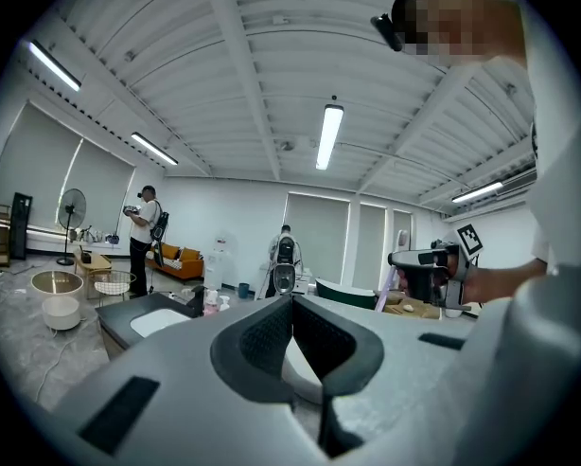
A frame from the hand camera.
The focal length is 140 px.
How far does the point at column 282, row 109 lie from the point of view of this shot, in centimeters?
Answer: 134.2 cm
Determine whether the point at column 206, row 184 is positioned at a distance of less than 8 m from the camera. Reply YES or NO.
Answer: YES
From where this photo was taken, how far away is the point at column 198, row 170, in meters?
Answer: 3.069 m
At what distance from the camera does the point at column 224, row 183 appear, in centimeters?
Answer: 320.2 cm
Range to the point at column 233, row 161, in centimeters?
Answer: 263.6 cm
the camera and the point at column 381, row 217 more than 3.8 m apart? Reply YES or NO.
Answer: NO
